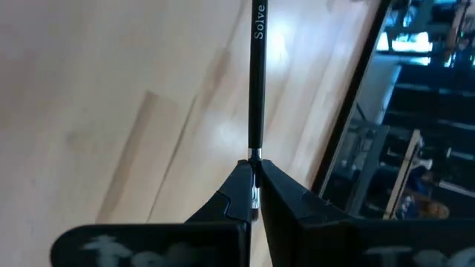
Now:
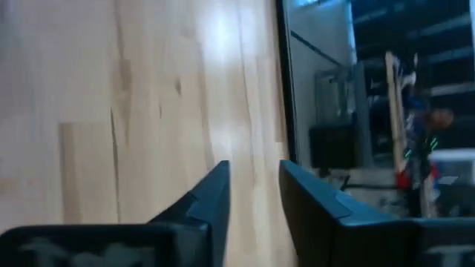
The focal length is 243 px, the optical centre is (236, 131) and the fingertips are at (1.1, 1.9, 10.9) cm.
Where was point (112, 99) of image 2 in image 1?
[200, 85]
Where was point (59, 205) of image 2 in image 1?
[104, 188]
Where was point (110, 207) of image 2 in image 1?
[148, 201]
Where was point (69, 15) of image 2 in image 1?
out of view
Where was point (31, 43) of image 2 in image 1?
out of view
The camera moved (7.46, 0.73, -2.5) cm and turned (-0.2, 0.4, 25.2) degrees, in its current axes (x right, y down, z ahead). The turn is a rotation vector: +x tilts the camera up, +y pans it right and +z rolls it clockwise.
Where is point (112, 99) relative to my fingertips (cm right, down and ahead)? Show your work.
In image 1: (200, 85)
Lens distortion: small
Without the rotation = (200, 85) rotated by (0.2, -0.4, -25.2) degrees = (182, 104)
Disparity in x = 182 - 112 = 70 px
Pixels from centre = 182 - 236 = -54 px
Depth = (focal length * move right - pixels from centre * move ahead) / disparity = (243 * 7.46 - (-54) * (-2.5)) / 70 = (1812.78 - 135) / 70 = 1677.78 / 70 = 24.0 cm
Right of the camera = (x - centre x) * depth / focal length = (112 - 236) * 24.0 / 243 = -12.2 cm
Down from the camera = (y - centre y) * depth / focal length = (99 - 131) * 24.0 / 243 = -3.2 cm
Offset = (right, down, depth) - fingertips = (-12.2, -3.2, 24.0) - (1.1, 1.9, 10.9) = (-13.3, -5.1, 13.1) cm
Would closing now pinch that exact spot? no
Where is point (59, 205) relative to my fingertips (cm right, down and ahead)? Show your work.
In image 1: (104, 188)
Lens distortion: small
Without the rotation = (104, 188) rotated by (0.2, -0.4, -25.2) degrees = (139, 239)
Disparity in x = 139 - 59 = 80 px
Pixels from centre = 139 - 236 = -97 px
Depth = (focal length * move right - pixels from centre * move ahead) / disparity = (243 * 7.46 - (-97) * (-2.5)) / 80 = (1812.78 - 242.5) / 80 = 1570.28 / 80 = 19.6 cm
Right of the camera ≈ -14.5 cm
Down from the camera ≈ 6.1 cm
Offset = (right, down, depth) - fingertips = (-14.5, 6.1, 19.6) - (1.1, 1.9, 10.9) = (-15.6, 4.2, 8.7) cm
Would closing now pinch that exact spot? no
